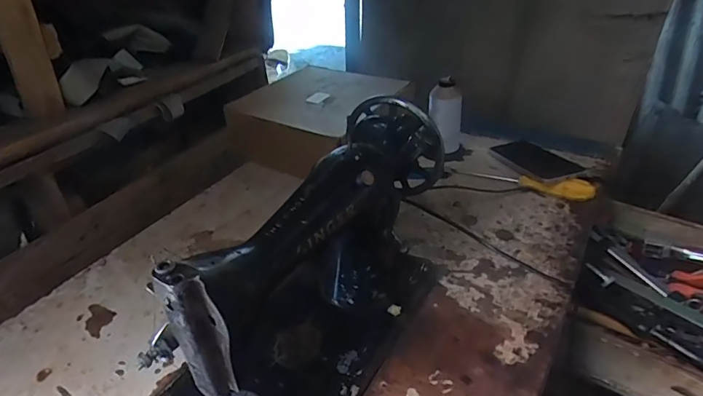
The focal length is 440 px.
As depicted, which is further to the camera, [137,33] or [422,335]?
[137,33]

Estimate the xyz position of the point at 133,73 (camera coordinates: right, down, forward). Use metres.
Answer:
(-0.381, -0.217, 0.771)

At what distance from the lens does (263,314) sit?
1.563 ft

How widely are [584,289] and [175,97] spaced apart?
74.2 centimetres

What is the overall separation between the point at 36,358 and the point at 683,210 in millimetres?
1637

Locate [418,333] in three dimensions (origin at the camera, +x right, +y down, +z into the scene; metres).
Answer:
(0.076, 0.153, 0.499)

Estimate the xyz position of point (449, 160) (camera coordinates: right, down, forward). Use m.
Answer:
(0.173, -0.066, 0.780)

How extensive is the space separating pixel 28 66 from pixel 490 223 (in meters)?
0.69

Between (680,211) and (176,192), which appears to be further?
(680,211)

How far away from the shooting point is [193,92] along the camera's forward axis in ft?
2.75

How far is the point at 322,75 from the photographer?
0.90m

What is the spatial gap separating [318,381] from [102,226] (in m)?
0.48

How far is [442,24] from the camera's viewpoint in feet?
2.82

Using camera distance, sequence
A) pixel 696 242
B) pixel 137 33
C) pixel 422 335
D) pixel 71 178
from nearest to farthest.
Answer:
pixel 422 335 → pixel 696 242 → pixel 137 33 → pixel 71 178

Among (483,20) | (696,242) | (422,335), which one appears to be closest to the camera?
(422,335)

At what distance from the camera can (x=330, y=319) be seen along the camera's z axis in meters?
0.52

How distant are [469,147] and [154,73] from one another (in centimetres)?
58.8

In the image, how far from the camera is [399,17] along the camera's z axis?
0.93 metres

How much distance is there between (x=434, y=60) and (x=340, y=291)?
2.430 feet

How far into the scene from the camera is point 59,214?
0.67 meters

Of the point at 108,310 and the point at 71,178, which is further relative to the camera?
the point at 71,178

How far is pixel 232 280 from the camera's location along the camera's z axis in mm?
354

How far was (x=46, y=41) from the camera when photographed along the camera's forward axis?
61.8 cm
